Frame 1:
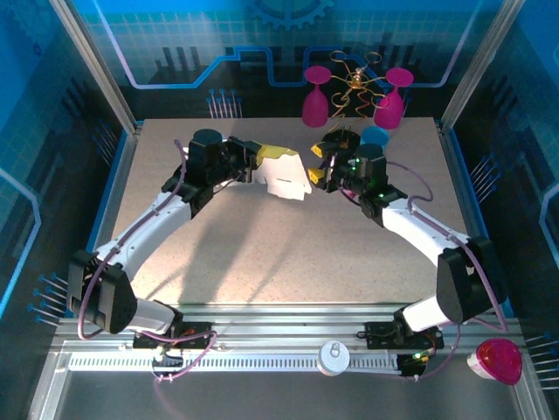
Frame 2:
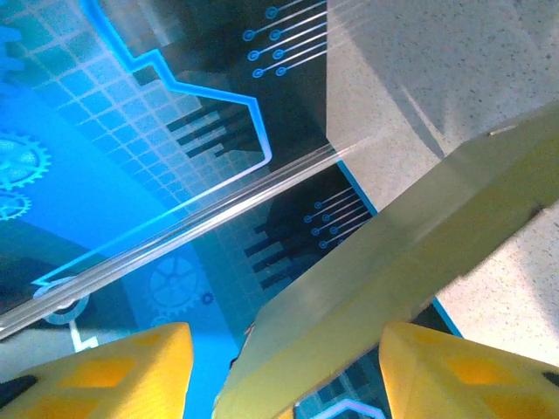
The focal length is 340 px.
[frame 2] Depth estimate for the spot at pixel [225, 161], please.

~710 mm

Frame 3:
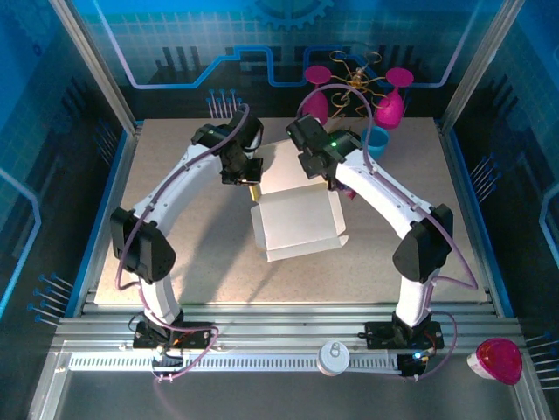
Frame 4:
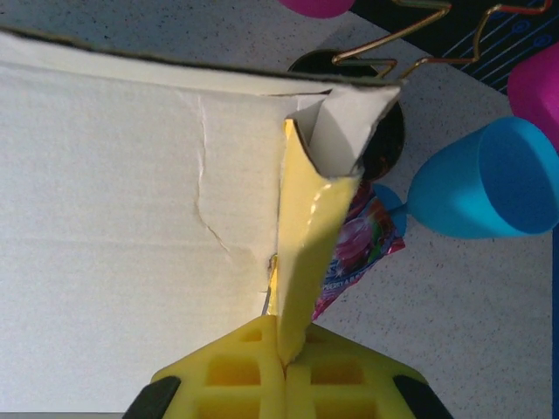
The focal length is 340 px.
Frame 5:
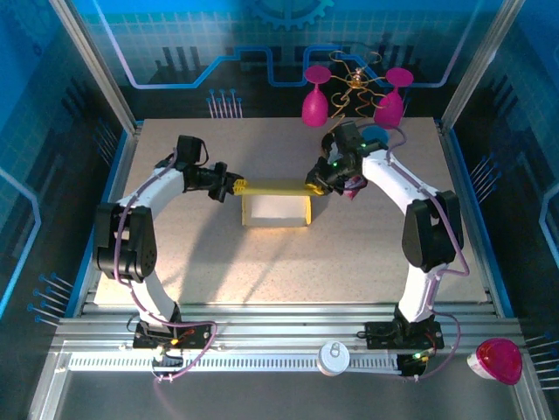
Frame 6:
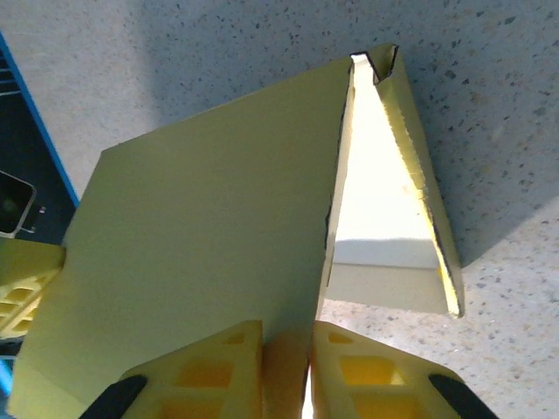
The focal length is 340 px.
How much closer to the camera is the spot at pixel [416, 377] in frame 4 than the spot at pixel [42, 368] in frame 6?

112 mm

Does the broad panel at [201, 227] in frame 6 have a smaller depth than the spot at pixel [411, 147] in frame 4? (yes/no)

Yes

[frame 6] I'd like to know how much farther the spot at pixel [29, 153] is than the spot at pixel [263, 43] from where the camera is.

~385 mm

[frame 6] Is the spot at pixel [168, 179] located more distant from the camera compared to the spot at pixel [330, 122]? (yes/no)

Yes

